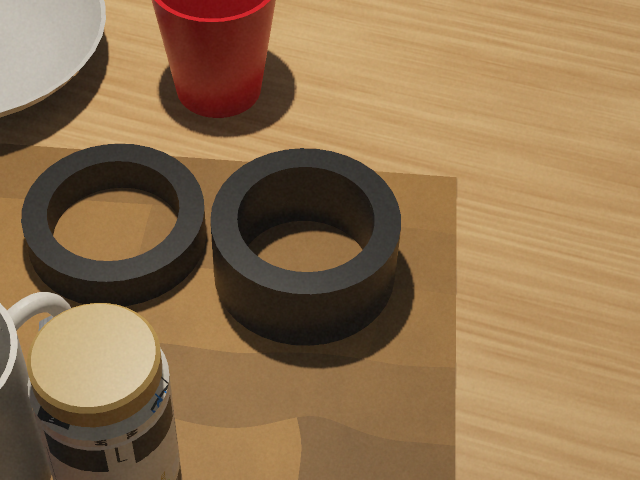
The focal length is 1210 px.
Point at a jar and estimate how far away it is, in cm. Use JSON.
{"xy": [103, 396], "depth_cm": 50.6}
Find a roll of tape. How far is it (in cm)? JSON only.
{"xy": [124, 273], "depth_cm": 67.3}
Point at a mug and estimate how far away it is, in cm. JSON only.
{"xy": [13, 393], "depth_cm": 54.0}
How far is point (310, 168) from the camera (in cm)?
69.6
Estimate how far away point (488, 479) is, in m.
0.63
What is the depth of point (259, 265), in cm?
64.9
